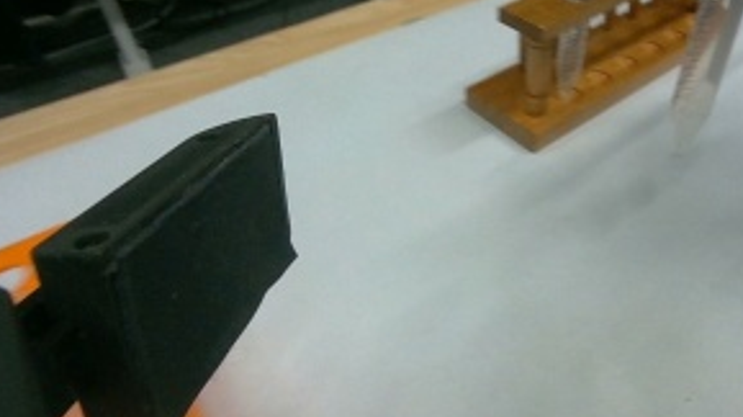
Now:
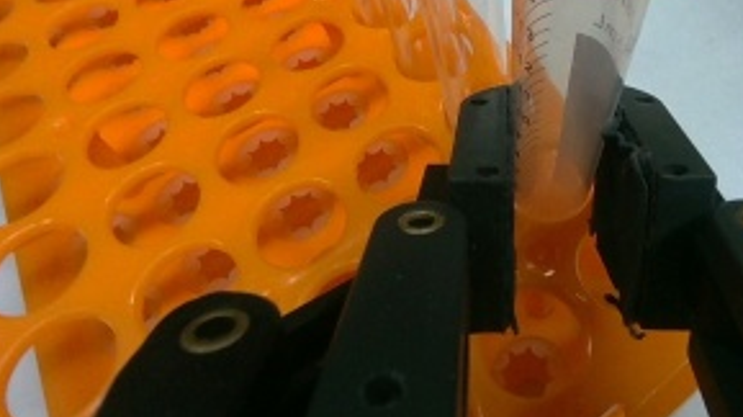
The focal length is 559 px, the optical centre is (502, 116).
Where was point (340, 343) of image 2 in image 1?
on the gripper
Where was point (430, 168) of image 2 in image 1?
on the gripper
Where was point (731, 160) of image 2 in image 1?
out of view
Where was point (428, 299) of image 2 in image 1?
on the gripper
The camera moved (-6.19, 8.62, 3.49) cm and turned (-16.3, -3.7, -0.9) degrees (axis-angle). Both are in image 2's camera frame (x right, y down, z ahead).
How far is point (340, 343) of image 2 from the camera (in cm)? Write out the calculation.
Match in image 1: it moves with the camera, so can't triangulate
Depth ≈ 5.3 cm
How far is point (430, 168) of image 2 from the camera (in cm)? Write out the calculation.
Match in image 1: it moves with the camera, so can't triangulate
Depth ≈ 8.9 cm
